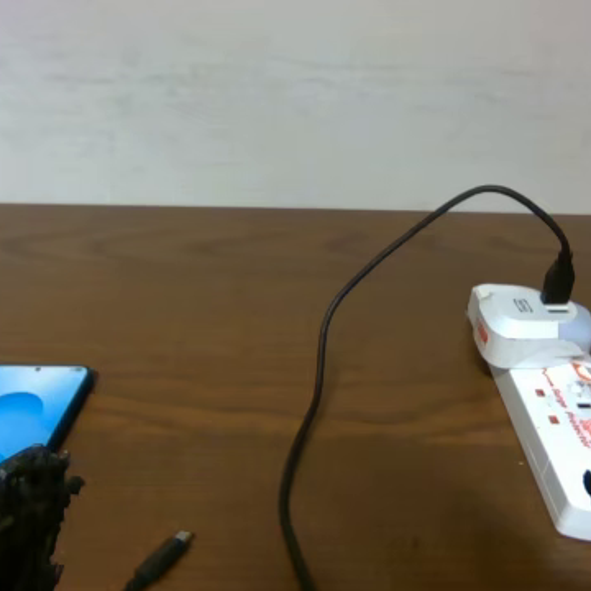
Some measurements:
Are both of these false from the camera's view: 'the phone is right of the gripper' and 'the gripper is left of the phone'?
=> yes
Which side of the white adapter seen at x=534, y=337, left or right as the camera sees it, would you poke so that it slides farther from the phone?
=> left
